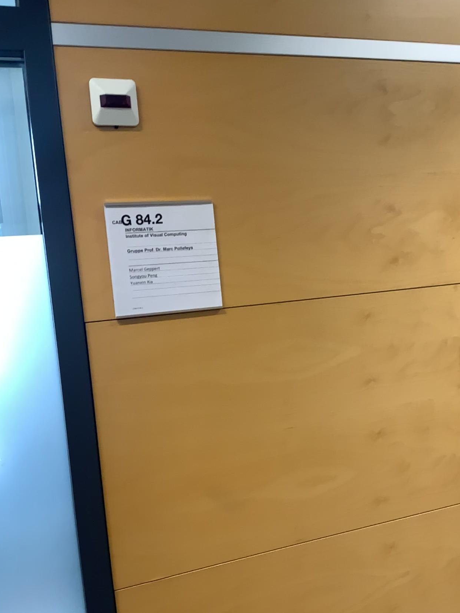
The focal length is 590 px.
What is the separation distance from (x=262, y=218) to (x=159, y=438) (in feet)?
1.58

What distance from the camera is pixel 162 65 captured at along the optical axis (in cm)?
115

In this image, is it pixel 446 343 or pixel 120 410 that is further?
pixel 446 343

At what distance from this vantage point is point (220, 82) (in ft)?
3.89

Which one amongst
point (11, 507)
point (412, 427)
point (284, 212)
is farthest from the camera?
point (412, 427)

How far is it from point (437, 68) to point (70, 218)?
2.93 ft

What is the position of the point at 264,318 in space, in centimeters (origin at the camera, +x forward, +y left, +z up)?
(121, -7, -2)

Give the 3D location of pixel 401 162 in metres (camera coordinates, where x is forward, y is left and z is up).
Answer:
(1.32, -0.38, 0.32)

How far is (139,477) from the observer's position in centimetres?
111

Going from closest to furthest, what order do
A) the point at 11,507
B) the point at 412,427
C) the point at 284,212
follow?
1. the point at 11,507
2. the point at 284,212
3. the point at 412,427

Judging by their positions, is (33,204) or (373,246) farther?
(373,246)

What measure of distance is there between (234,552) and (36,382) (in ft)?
1.68

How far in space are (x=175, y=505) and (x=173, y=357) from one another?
0.93 feet

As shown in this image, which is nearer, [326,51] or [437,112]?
[326,51]

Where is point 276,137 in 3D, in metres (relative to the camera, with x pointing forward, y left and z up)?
(1.22, -0.09, 0.35)

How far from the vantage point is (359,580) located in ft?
4.14

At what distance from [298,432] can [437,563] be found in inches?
18.6

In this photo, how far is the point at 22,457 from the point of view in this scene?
1074 millimetres

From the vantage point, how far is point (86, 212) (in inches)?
43.0

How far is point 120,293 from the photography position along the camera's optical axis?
110 cm

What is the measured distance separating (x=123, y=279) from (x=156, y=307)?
0.08 metres

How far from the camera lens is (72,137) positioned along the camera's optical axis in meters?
1.08

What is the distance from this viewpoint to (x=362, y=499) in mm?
1267
